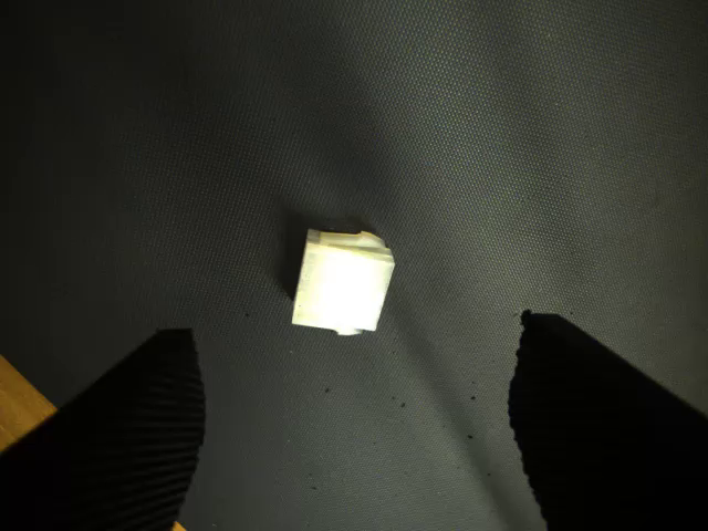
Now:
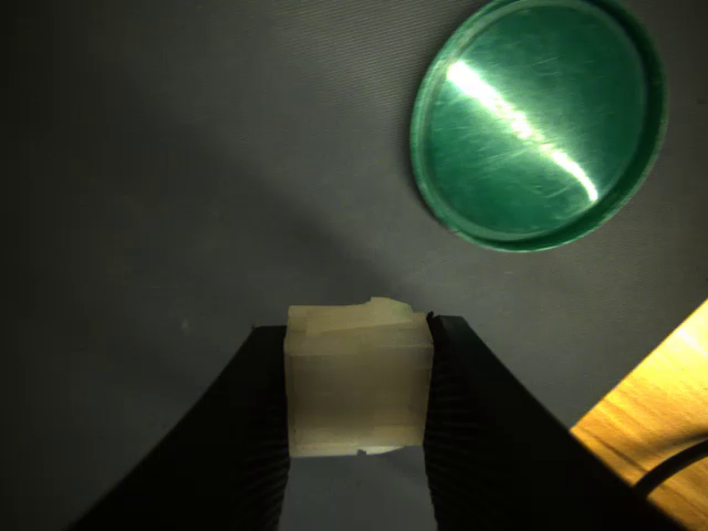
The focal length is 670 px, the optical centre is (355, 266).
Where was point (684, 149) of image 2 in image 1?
out of view
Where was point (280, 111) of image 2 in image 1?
out of view
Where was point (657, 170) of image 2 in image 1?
out of view
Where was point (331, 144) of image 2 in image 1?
out of view
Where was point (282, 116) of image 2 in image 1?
out of view
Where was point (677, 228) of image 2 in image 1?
out of view
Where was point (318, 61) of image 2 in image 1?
out of view
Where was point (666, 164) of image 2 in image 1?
out of view
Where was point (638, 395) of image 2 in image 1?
out of view
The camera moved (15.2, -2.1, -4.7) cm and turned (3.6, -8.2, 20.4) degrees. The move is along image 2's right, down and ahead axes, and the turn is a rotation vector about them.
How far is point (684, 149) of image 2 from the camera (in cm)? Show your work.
Match in image 1: out of view, so can't triangulate
Depth ≈ 24.1 cm
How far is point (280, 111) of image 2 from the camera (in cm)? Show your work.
Match in image 1: out of view, so can't triangulate
Depth ≈ 22.5 cm
